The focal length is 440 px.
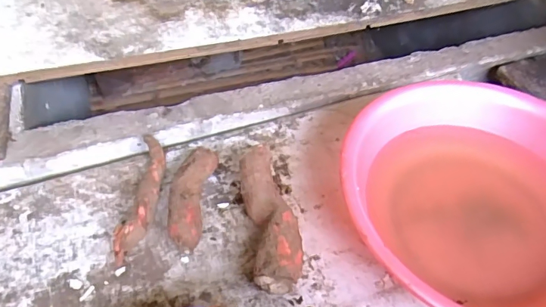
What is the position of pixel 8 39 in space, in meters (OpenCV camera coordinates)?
(-0.508, -0.219, 0.849)

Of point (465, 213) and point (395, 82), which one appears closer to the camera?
point (465, 213)

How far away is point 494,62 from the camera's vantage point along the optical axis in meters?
0.94

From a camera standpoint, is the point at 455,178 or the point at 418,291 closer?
the point at 418,291

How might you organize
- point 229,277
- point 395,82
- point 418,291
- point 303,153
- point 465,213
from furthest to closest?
point 395,82 → point 303,153 → point 465,213 → point 229,277 → point 418,291

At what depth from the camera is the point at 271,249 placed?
57.5 cm

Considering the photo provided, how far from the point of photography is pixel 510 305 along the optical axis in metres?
0.56

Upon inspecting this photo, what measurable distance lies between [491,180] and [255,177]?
1.233 feet

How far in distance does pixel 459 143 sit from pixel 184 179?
446 millimetres

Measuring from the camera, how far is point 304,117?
809mm

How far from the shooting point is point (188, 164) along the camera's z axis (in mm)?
681

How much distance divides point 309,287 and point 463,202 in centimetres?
27.8

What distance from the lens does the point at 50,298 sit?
576mm

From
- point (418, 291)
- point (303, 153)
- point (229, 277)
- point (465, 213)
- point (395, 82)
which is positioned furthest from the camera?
point (395, 82)

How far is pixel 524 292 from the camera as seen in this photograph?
0.58 metres

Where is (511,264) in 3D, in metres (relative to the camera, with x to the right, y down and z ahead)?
(0.332, 0.154, 0.613)

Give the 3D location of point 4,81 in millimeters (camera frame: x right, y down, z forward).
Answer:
(-474, -127, 778)

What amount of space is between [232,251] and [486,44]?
0.74m

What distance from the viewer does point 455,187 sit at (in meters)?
0.69

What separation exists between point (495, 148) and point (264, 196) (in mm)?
396

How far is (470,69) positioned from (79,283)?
0.83 meters

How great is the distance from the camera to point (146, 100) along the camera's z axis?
5.263 ft

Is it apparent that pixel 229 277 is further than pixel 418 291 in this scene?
Yes
